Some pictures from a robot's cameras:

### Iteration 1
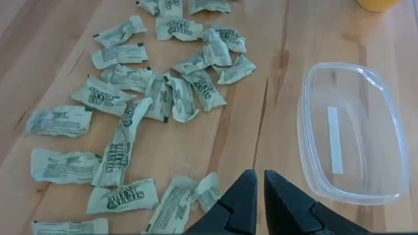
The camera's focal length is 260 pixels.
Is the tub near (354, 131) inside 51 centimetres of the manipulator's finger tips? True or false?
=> True
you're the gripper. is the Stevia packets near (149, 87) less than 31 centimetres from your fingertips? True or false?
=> True

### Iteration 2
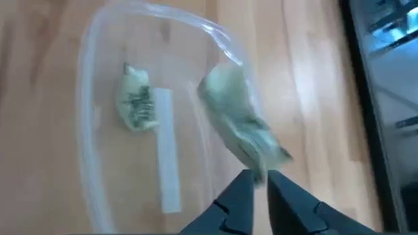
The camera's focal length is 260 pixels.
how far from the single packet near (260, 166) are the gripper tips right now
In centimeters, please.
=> 0.8 centimetres

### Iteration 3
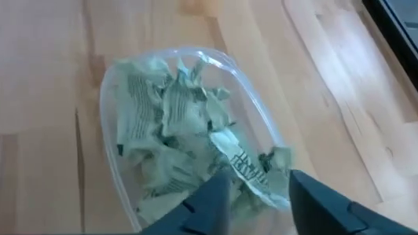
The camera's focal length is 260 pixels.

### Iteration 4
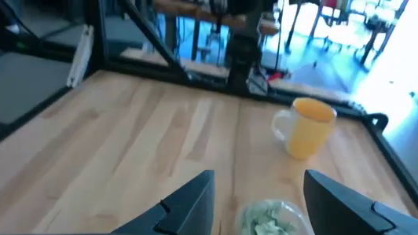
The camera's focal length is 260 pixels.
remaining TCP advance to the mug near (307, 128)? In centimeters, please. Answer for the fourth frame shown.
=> 34.4 centimetres
